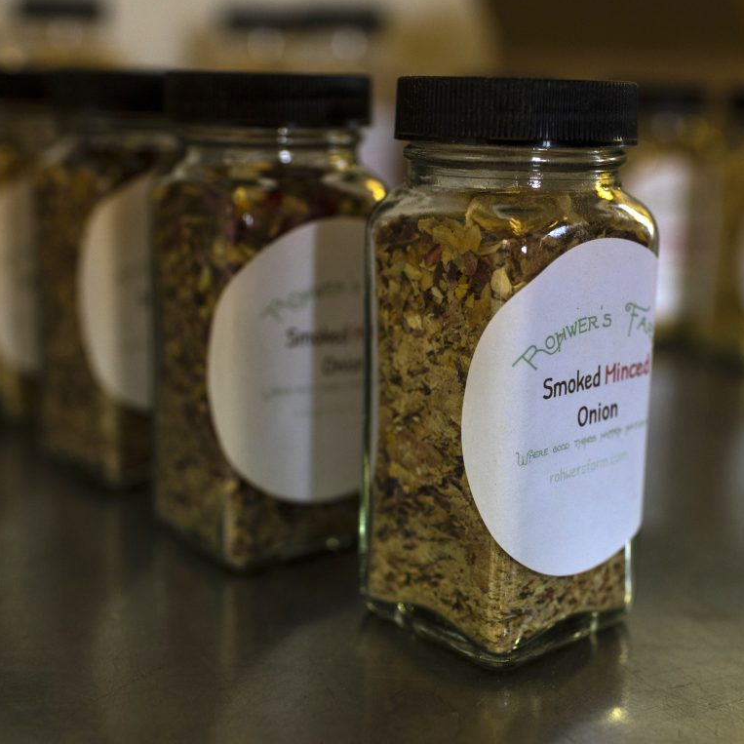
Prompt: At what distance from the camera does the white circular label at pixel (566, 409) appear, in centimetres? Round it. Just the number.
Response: 34

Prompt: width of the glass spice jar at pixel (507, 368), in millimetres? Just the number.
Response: 54

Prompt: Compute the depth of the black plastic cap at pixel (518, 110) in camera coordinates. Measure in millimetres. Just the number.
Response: 322

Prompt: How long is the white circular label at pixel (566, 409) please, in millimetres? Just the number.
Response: 65

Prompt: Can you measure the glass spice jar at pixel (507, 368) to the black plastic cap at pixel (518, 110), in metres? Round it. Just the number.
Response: 0.05

